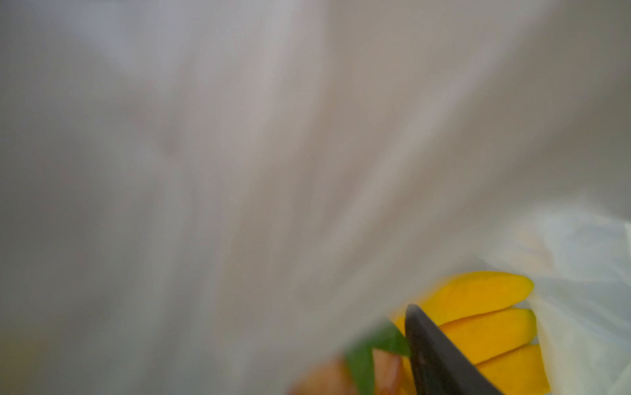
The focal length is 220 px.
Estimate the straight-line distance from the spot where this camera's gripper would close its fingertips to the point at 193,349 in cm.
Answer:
10.9

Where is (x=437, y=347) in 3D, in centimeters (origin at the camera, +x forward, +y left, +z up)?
(7.0, -3.7, -4.5)

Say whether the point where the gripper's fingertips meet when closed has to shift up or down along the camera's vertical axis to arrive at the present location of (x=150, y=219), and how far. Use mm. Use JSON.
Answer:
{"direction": "up", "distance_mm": 33}

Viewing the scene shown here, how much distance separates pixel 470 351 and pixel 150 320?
234 millimetres

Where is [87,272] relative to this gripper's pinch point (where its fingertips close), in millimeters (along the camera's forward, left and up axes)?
(50, 150, 4)

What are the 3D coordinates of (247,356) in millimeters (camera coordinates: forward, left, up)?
(156, 50, -107)

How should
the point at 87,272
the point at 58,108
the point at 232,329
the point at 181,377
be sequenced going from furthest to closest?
1. the point at 58,108
2. the point at 87,272
3. the point at 232,329
4. the point at 181,377

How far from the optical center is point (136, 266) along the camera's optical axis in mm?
155

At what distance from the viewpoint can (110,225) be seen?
0.519 ft

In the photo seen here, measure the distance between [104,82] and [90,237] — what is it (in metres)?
0.133

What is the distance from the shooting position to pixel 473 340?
17.6cm

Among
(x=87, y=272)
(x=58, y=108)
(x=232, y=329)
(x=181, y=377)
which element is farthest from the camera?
(x=58, y=108)

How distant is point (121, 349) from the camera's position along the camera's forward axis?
0.447ft

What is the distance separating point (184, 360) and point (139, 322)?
0.122 ft

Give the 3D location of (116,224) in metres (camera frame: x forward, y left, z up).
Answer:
(0.160, 0.146, -0.020)

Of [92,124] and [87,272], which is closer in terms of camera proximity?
[87,272]

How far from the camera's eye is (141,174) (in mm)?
179

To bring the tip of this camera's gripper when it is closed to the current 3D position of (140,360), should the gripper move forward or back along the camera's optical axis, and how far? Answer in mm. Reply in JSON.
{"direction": "forward", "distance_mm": 43}

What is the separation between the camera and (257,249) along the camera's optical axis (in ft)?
0.620

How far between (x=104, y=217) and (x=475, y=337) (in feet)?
0.965

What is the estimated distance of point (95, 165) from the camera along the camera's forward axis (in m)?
0.170

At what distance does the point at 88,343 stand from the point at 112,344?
12 mm

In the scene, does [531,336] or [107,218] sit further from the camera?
[531,336]

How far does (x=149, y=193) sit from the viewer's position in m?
0.176

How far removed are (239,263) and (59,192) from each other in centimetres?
13.1

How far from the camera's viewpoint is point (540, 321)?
0.187 meters

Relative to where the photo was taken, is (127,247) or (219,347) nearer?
(219,347)
